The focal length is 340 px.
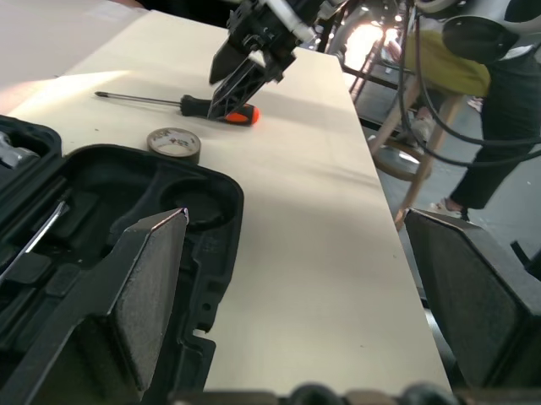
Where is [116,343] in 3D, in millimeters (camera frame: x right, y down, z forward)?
(-28, 25, 59)

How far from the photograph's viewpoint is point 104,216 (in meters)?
0.238

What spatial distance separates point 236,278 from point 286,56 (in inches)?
8.61

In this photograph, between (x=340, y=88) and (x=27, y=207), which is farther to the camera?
(x=340, y=88)

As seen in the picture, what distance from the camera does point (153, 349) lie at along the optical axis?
0.075 meters

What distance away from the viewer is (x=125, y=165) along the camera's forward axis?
0.273 m

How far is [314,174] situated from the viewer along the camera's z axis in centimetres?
35.3

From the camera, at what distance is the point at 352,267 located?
26.6 centimetres

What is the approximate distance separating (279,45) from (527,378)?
31.2cm

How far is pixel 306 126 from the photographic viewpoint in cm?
42.7

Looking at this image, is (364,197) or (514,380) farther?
(364,197)

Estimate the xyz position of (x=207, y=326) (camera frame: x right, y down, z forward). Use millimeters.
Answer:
(-35, 68, 184)

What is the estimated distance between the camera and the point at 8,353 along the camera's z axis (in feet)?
0.516

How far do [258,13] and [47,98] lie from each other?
244 mm

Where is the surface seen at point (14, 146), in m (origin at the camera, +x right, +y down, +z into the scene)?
(-0.208, -0.047, 0.266)

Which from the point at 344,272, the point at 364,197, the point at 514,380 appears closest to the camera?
the point at 514,380

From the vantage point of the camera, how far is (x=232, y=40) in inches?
12.53

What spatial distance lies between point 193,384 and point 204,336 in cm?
3.9

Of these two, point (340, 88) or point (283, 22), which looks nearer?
point (283, 22)

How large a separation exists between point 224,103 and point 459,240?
31.2 centimetres

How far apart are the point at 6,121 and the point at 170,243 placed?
27.3cm

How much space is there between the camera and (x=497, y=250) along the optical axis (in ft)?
0.233

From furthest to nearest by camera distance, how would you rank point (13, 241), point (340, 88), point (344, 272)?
point (340, 88) → point (344, 272) → point (13, 241)
